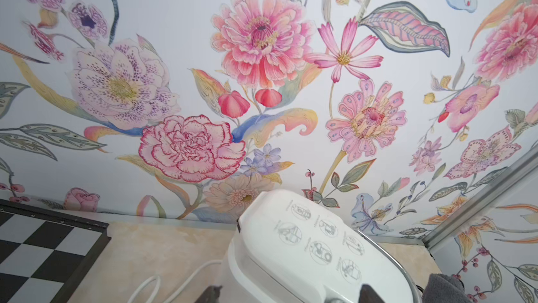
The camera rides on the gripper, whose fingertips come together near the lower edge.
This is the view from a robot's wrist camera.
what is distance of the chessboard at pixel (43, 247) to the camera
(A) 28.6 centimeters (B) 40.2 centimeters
A
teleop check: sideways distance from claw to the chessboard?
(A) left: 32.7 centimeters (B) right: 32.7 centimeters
A
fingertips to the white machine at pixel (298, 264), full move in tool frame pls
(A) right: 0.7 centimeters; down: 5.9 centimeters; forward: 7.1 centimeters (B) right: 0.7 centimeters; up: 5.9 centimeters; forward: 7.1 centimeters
A
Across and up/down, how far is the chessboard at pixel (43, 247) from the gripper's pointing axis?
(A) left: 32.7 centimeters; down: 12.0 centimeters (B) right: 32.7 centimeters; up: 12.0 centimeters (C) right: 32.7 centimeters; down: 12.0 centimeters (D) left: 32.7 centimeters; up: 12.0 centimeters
A
